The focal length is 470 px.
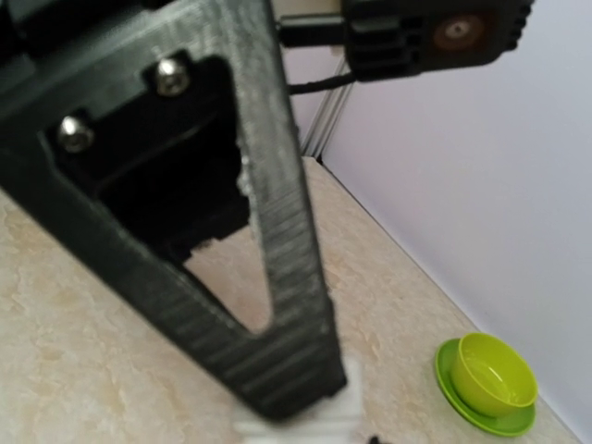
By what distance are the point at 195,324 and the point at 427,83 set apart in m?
0.791

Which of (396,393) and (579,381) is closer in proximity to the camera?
(396,393)

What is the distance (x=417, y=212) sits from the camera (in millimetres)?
810

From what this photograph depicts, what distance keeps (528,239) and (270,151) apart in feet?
2.174

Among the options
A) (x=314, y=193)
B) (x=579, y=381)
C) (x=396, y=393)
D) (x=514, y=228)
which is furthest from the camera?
(x=314, y=193)

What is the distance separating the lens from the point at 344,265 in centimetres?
67.7

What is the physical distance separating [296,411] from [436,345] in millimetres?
577

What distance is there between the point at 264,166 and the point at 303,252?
0.016 m

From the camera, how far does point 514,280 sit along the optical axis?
66.1 cm

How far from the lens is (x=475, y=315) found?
0.715 metres

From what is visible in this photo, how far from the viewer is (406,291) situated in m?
0.683

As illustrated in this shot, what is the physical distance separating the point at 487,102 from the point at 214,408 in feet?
1.935

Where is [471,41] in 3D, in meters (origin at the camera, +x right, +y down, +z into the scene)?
(0.052, -0.052, 0.127)

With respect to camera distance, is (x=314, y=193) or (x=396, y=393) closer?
(x=396, y=393)

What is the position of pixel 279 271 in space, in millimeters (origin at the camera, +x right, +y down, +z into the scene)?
(-2, 8, 79)

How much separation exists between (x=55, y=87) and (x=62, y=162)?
0.046 ft

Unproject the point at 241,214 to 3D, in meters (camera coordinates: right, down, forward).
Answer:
(-0.015, -0.002, 0.138)

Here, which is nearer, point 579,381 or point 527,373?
point 527,373

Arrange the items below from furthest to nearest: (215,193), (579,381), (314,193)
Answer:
(314,193) → (579,381) → (215,193)

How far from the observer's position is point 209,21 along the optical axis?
82mm

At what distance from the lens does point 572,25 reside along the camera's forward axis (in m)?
0.575

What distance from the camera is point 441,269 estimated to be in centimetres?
76.9

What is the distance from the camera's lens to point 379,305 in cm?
62.9
